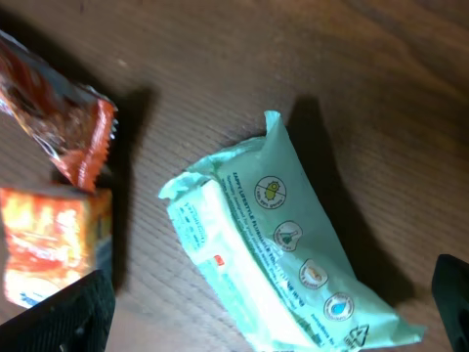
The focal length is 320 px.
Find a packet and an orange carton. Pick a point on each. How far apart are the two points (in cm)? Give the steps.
Packet: at (260, 241), depth ≈ 12.6 cm
Orange carton: at (56, 216), depth ≈ 16.1 cm
Gap across the image ≈ 10.5 cm
Depth gap = 16.1 − 12.6 = 3.5 cm
Distance = √(gap across the image² + depth gap²) = √(10.5² + 3.5²) = 11.1 cm
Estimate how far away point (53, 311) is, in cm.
6.5
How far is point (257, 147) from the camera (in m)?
0.133
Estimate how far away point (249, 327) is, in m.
0.145
